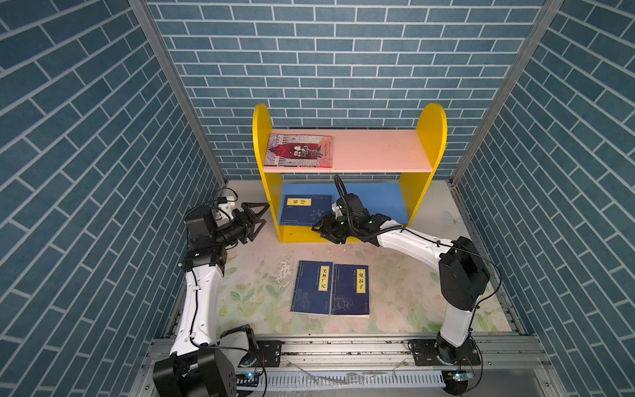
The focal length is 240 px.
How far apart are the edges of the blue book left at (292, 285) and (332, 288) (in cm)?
14.3
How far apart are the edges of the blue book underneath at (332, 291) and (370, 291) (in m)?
0.134
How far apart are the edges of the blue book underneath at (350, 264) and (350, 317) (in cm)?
18.9
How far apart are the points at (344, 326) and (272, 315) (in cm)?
24.7
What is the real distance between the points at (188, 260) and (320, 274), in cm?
47.7
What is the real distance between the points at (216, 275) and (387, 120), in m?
0.863
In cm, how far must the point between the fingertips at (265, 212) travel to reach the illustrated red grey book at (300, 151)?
21.8
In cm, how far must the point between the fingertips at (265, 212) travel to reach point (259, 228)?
5.4
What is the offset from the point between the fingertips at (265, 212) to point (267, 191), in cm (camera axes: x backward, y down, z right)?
-1.2, -6.5, 0.2
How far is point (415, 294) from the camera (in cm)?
87.7
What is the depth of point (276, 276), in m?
0.920
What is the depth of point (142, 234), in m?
0.745
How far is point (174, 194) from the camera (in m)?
0.903
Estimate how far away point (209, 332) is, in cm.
43.0
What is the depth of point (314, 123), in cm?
104.1
